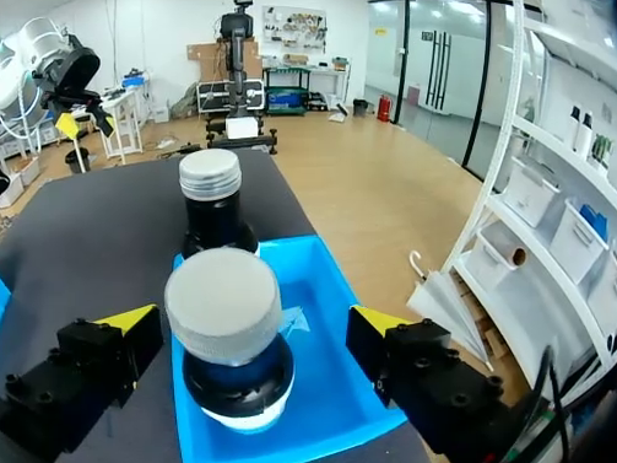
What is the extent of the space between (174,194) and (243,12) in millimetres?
2309

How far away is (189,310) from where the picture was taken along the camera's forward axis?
0.070 m

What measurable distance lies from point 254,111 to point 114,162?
78.08 inches

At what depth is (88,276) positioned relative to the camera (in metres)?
0.281

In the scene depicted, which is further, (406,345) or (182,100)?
(182,100)

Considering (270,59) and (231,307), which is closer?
(231,307)

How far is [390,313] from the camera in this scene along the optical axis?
121.8 cm

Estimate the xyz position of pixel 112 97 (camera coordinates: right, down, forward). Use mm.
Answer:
(-1741, -1234, 1627)

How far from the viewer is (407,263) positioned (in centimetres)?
149.7

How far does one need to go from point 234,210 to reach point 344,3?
4.892 meters

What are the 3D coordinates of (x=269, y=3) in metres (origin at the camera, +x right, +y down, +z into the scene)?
(-0.427, -3.551, 2.850)

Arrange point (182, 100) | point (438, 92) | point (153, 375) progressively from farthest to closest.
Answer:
point (182, 100), point (438, 92), point (153, 375)

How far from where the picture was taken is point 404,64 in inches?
126.92

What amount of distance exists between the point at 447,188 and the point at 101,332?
2.721 m

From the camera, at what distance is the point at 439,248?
63.56 inches

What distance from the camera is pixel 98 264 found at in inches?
11.88

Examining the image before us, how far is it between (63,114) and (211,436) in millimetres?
437

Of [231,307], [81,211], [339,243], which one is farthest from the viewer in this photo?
[339,243]

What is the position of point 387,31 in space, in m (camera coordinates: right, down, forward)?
(1.479, -3.249, 3.234)

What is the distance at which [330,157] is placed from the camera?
8.257 feet

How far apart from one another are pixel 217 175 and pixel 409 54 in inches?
168.91

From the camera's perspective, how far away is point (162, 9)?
2294 mm
